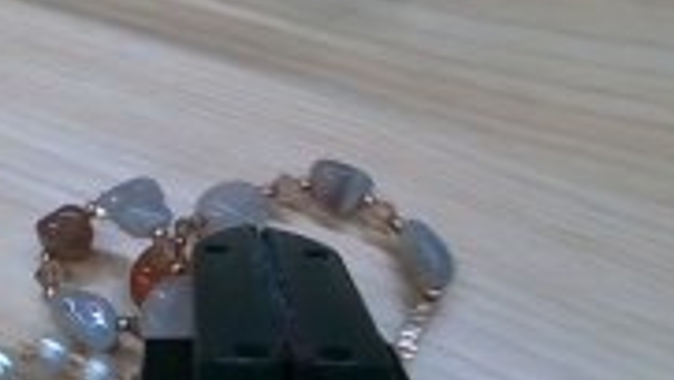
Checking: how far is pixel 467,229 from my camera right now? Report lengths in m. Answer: About 0.126 m.
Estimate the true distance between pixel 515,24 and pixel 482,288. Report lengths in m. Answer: About 0.054 m.
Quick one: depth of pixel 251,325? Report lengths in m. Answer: About 0.080 m.
